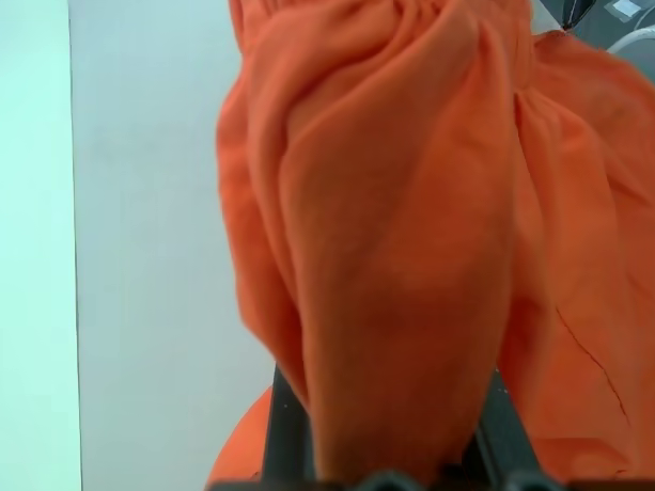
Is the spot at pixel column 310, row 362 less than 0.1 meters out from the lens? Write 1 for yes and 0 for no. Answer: 1
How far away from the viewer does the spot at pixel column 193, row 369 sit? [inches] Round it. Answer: 13 inches
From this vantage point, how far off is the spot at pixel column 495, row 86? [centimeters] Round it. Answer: 7 centimeters
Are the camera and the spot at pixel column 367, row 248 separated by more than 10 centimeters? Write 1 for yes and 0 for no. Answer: 0
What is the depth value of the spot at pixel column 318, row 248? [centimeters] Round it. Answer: 7 centimeters
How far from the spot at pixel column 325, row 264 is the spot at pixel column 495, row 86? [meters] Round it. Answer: 0.04 meters
